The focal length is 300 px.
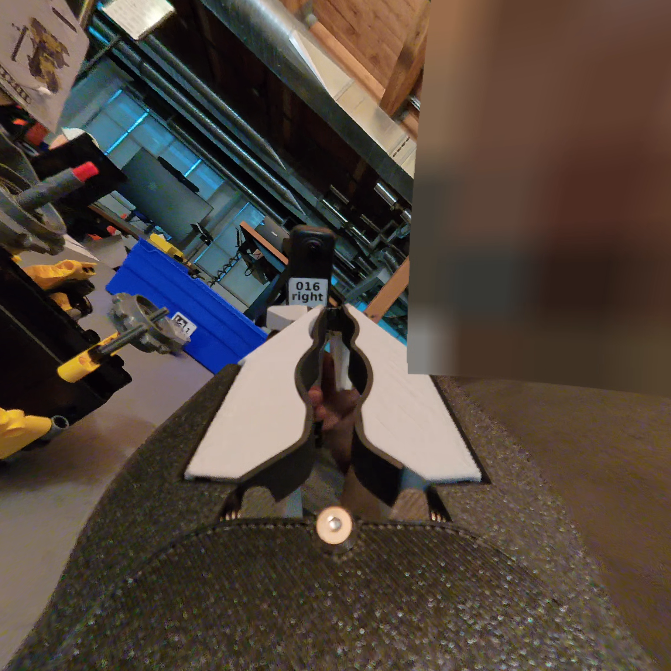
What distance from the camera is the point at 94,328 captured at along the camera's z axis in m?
0.340

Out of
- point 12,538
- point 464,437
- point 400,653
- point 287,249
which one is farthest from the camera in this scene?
point 287,249

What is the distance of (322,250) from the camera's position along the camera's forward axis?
292 millimetres

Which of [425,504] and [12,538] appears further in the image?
[12,538]

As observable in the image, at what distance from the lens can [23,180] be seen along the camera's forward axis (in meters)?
0.130

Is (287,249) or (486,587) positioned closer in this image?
(486,587)

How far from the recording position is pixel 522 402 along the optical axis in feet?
0.651

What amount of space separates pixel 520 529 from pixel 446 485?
14 mm

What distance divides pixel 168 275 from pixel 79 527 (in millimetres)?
429

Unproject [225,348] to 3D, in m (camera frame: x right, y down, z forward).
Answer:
(-0.186, 0.023, 0.508)

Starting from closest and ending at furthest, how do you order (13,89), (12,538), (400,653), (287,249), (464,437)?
(400,653), (464,437), (12,538), (13,89), (287,249)

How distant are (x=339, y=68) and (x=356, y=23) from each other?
750 mm

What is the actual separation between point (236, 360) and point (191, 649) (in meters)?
0.494

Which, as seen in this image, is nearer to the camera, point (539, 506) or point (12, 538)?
point (539, 506)

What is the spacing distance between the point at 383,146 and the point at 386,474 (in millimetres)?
2992

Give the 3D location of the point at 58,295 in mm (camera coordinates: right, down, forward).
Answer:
(-172, -25, 187)

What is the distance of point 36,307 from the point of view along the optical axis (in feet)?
0.428

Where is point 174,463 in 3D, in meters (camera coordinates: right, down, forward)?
(-0.036, 0.028, 0.066)

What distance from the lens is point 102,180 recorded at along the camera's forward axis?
1828 mm

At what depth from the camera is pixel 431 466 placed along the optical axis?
0.065 metres

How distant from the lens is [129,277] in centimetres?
49.2

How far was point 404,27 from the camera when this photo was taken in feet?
8.166

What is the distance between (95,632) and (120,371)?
0.133 metres
